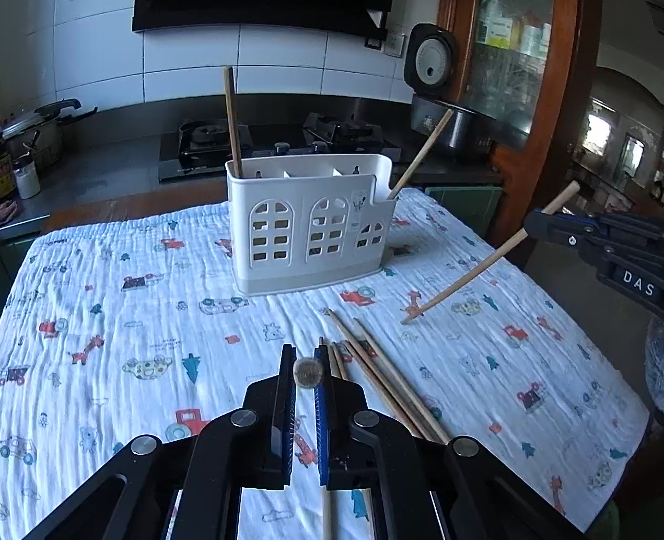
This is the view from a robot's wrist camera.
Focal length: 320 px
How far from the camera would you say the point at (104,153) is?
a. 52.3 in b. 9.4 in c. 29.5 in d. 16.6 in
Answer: c.
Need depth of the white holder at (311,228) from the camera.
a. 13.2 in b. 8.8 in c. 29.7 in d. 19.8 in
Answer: a.
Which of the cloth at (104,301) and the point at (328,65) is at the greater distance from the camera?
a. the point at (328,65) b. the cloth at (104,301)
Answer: a.
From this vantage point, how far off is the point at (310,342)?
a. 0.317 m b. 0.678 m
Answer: a.
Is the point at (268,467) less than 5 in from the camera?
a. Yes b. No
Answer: a.
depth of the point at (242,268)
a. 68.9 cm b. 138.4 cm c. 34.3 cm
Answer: c.
